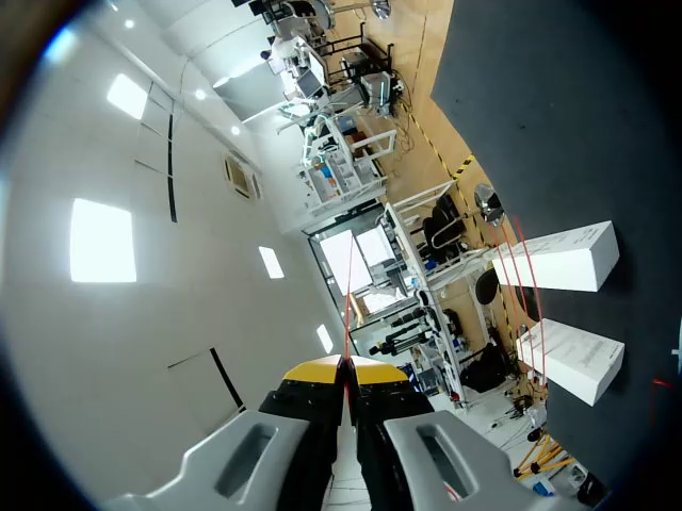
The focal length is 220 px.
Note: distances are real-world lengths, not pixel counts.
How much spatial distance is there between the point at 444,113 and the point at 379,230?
1.77m

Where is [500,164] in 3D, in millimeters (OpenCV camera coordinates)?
(345, -216, 383)

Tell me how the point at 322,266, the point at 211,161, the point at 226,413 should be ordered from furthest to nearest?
the point at 322,266 → the point at 211,161 → the point at 226,413

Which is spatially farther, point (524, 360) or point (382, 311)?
point (382, 311)

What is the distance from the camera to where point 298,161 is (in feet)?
15.78

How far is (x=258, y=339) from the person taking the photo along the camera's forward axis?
96.39 inches

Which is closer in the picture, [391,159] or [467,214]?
[467,214]

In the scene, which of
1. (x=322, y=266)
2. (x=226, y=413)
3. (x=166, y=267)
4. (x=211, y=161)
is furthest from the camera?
(x=322, y=266)

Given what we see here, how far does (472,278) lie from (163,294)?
310.2cm

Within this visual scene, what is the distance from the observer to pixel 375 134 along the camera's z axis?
11.322 ft

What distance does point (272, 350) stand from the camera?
262.6cm

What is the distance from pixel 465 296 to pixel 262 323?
9.419ft

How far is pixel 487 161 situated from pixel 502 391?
8.328ft

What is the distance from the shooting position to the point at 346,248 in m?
2.30

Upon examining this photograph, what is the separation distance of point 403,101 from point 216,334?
120.95 inches

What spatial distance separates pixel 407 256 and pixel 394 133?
1739mm

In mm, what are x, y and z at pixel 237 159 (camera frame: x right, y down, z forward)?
(-2207, -2046, 3812)

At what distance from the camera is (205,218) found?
228.8 cm

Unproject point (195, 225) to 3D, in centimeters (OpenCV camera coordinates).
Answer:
(-167.4, -39.3, 206.3)

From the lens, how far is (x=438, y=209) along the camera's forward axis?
4.905 ft

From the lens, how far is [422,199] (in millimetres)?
3026

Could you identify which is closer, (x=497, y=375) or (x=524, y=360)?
(x=524, y=360)

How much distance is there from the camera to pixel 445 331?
1833mm
